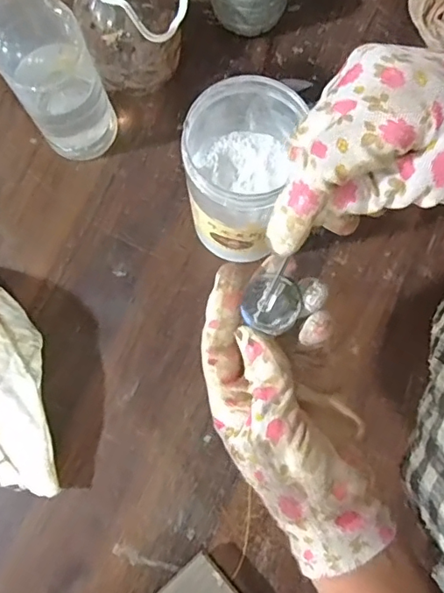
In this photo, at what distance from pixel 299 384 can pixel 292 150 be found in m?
0.13

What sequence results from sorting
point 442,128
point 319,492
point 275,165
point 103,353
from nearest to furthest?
point 442,128 < point 319,492 < point 275,165 < point 103,353

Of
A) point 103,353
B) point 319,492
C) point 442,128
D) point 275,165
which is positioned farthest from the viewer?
point 103,353

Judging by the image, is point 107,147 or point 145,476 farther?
point 107,147

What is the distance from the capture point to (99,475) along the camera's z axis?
0.42 metres

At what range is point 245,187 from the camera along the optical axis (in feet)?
1.26

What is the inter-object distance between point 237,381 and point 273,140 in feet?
0.65

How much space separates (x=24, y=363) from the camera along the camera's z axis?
15.44 inches

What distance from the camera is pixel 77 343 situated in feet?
1.43

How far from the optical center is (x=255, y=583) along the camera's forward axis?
15.82 inches

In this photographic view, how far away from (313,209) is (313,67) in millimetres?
323

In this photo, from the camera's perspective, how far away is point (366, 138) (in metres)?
0.20

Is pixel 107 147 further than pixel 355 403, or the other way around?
pixel 107 147

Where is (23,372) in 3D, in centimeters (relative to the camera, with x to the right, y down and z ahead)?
(-14.7, 5.6, 38.7)

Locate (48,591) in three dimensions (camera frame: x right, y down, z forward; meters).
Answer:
(-0.131, 0.223, 0.402)

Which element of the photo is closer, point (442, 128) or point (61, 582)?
point (442, 128)

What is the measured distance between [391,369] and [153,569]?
24.5cm

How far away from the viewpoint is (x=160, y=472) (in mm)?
421

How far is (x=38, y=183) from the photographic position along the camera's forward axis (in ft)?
1.52

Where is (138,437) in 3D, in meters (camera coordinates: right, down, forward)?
(-0.067, 0.113, 0.422)

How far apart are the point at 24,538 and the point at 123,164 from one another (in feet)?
1.04

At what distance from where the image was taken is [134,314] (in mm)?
442

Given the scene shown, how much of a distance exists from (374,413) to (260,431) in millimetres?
190
